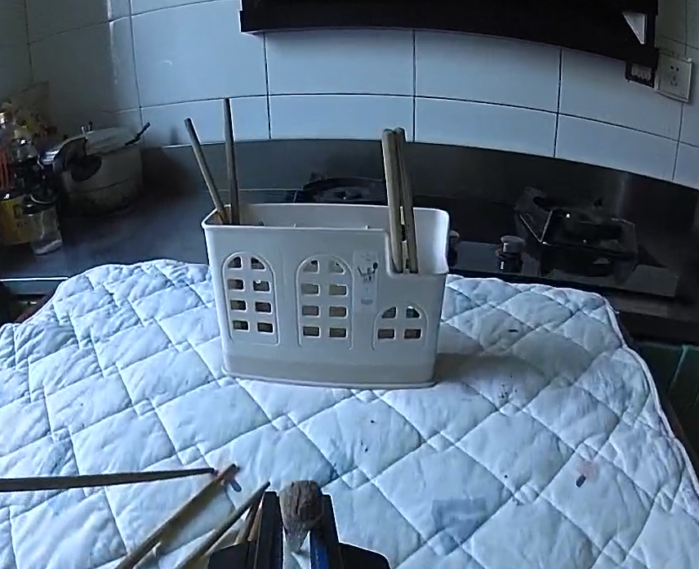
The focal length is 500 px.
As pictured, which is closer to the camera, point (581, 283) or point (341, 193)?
point (581, 283)

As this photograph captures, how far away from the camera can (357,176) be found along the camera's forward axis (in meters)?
1.13

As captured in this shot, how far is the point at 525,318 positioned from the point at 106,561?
0.48m

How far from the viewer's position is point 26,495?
0.952 ft

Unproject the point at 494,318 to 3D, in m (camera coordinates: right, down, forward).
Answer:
(0.162, 0.033, 0.548)

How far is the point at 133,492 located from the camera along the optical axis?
0.997ft

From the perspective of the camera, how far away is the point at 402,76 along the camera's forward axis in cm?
105.3

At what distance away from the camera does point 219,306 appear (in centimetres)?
41.7

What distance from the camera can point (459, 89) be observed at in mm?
1050

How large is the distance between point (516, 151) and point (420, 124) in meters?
0.22

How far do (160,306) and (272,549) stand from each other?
20.40 inches

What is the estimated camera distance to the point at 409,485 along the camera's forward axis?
0.33m

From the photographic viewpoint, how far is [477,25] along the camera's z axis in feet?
3.03

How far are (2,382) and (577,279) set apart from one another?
78.2 centimetres

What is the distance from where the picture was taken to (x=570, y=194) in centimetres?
108.0

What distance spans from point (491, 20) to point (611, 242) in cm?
50.0

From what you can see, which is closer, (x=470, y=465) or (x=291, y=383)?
(x=470, y=465)

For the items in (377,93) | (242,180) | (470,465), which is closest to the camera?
(470,465)

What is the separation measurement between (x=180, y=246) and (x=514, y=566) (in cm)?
72.5

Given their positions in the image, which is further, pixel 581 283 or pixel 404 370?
pixel 581 283

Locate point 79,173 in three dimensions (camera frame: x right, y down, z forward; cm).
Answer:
(-54.1, -25.1, 91.8)

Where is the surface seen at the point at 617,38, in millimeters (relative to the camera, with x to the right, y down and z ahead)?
(583, -557, 884)

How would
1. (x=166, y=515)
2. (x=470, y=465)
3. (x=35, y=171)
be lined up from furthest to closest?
(x=35, y=171) > (x=470, y=465) > (x=166, y=515)
